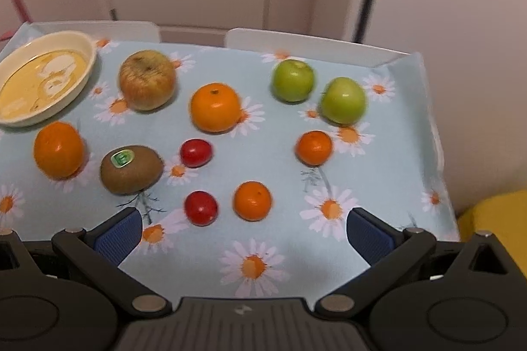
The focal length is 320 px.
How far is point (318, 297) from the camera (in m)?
0.25
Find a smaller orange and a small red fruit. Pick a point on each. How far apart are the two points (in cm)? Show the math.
Smaller orange: at (315, 144), depth ~ 31.8 cm
Small red fruit: at (200, 207), depth ~ 28.0 cm
Gap across the image ~ 12.4 cm
Depth gap = 31.8 - 28.0 = 3.8 cm
Straight-line distance = sqrt(gap across the image**2 + depth gap**2) = sqrt(12.4**2 + 3.8**2) = 13.0 cm
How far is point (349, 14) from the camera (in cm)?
45.9
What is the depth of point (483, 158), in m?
0.65
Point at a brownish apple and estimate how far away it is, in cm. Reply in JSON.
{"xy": [147, 73], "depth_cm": 34.7}
